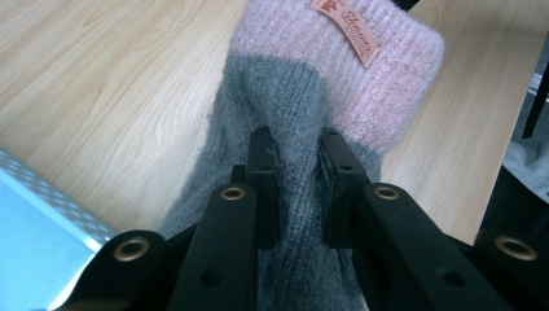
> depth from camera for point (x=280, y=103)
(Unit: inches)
~3.8 inches
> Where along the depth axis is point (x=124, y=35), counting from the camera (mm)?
~282 millimetres
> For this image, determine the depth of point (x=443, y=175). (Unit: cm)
~25.1 centimetres
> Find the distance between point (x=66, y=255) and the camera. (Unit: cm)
~21.4 centimetres
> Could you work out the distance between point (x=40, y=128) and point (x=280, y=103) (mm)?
~257 millimetres
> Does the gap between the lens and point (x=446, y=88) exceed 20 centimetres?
yes
